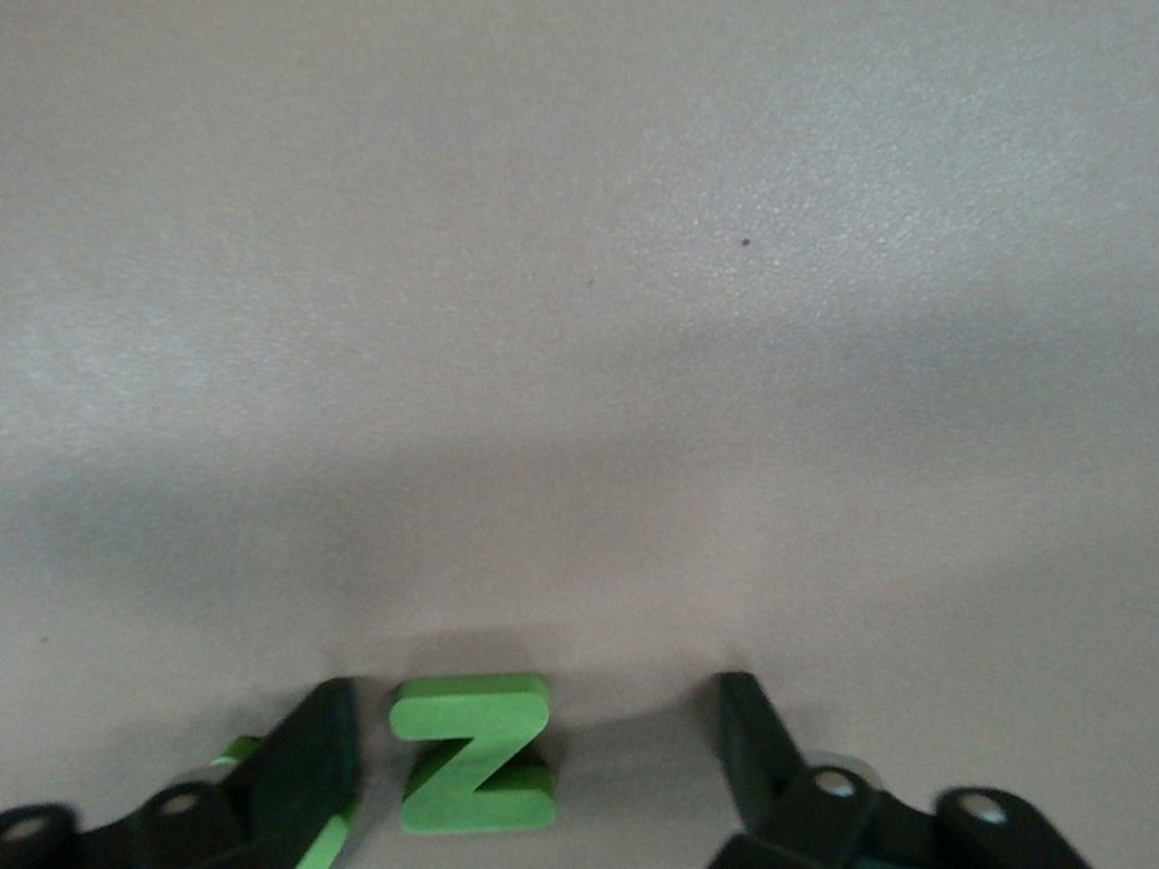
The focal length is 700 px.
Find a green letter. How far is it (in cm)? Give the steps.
Location: (468, 788)
Edges: (467, 678), (476, 831)
Apparent span = √((476 - 467)² + (831 - 678)²) = 153 px
Physical span ≈ 3.1 cm
Depth = focal length · physical span / apparent span = 700 · 3.1 / 153 = 14.2 cm
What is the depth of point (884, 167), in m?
0.135
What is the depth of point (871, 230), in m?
0.136
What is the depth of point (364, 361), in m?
0.138
